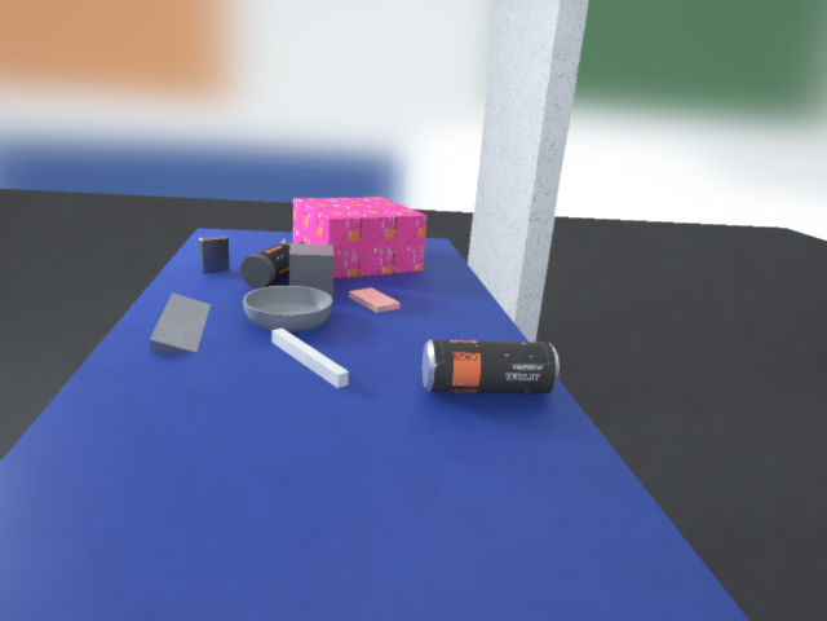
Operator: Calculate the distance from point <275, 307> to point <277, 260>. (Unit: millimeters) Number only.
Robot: 111
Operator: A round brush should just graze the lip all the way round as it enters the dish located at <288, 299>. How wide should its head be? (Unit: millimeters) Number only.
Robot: 106
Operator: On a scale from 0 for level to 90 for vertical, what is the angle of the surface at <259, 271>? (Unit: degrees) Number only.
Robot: 90
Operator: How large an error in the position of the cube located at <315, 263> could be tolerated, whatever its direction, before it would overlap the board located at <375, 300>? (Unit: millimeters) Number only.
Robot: 23
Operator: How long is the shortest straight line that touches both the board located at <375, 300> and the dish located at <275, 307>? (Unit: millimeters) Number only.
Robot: 62
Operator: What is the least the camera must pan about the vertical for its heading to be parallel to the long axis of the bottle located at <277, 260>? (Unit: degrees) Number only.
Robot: 16
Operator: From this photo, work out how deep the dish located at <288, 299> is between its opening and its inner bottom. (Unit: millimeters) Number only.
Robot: 22
